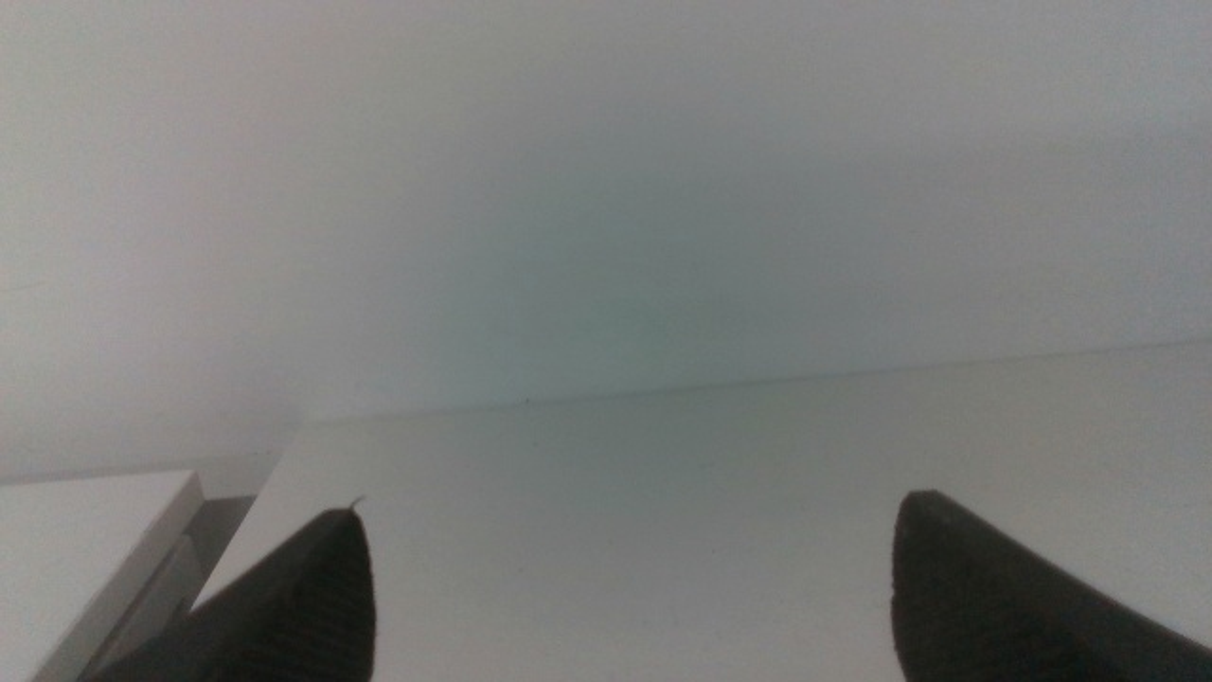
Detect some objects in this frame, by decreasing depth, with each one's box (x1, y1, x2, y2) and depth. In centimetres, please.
white cabinet: [0, 472, 203, 680], 50.9 cm
white cabinet: [203, 347, 1212, 682], 48.0 cm

